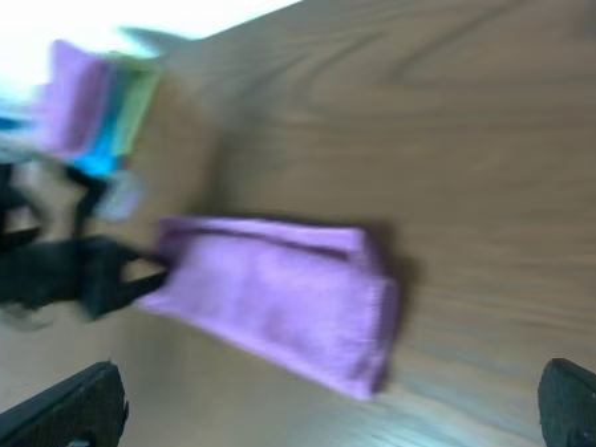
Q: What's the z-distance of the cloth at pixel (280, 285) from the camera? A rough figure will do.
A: I'd say 35 cm.
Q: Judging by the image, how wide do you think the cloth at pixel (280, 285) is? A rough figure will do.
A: Something like 11 cm.
